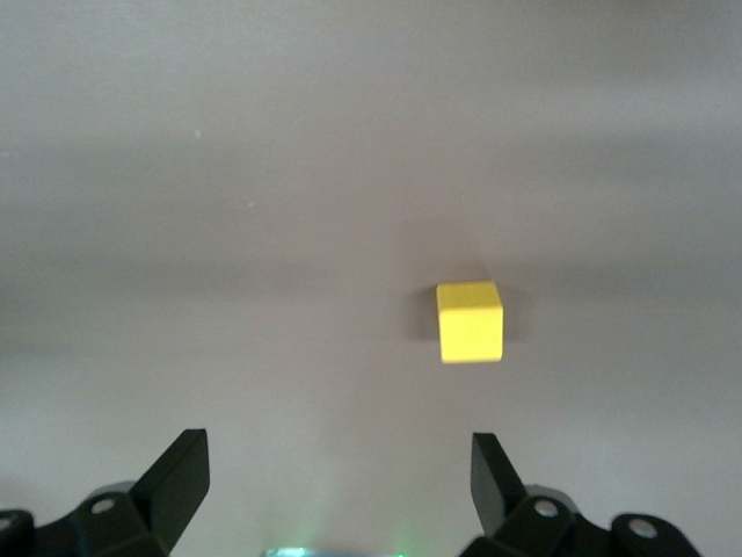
**Please check if the yellow block's width goes beyond 0.1 meters.
1. Yes
2. No**
2.

**What's the depth of the yellow block in this frame?
1. 1.206 meters
2. 0.657 meters
3. 0.358 meters**
3.

